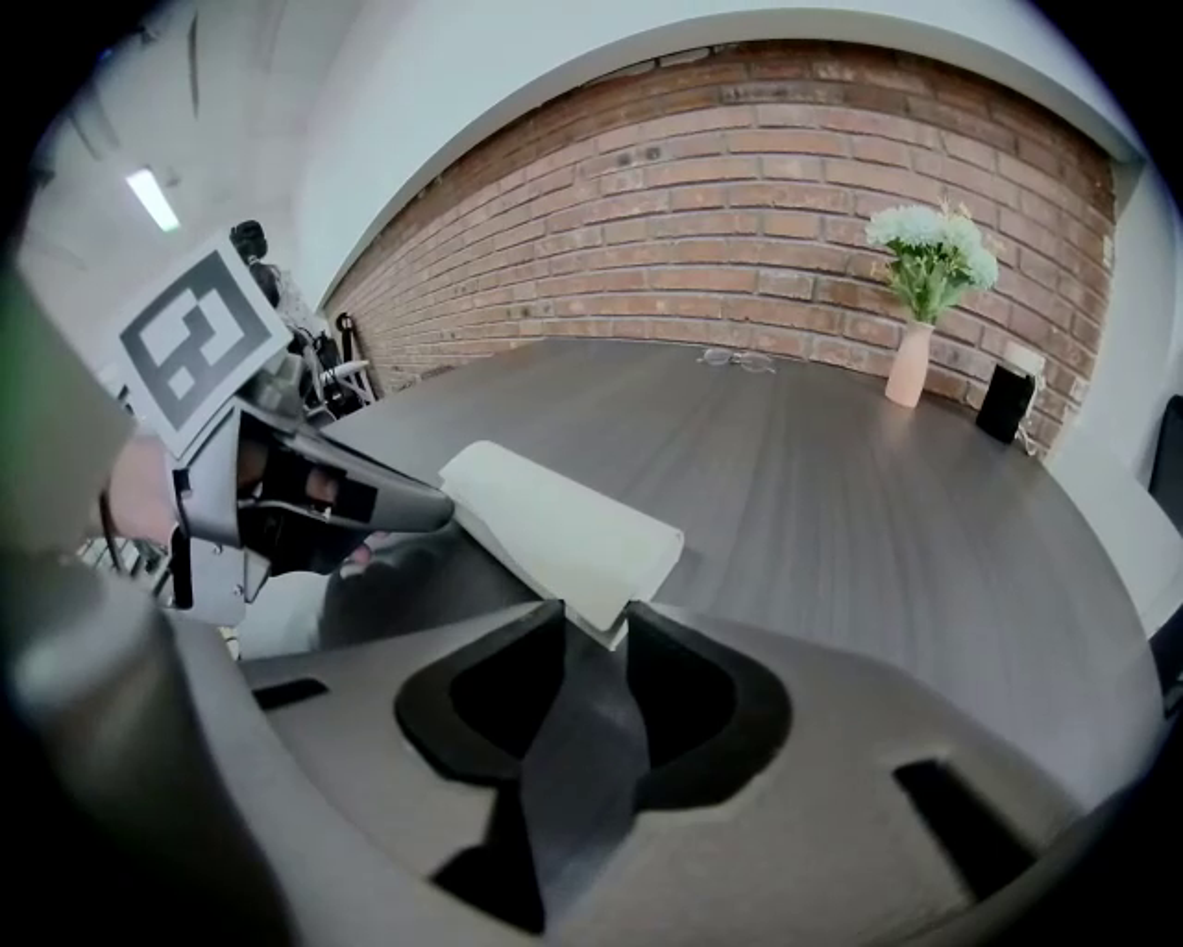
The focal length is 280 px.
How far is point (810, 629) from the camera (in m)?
0.100
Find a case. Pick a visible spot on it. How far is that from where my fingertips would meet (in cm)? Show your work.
Where the fingertips would meet: pixel (577, 595), depth ≈ 10.7 cm
Case: pixel (553, 518), depth ≈ 13.9 cm
Forward = object depth - fingertip depth = 13.9 - 10.7 = 3.2 cm
Right of the fingertips ≈ -1.4 cm
Down from the fingertips ≈ -2.5 cm
Distance = sqrt(forward^2 + right^2 + down^2) = sqrt(3.2^2 + (-1.4)^2 + (-2.5)^2) = 4.3 cm
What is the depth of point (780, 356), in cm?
49.9
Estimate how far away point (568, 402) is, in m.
0.349
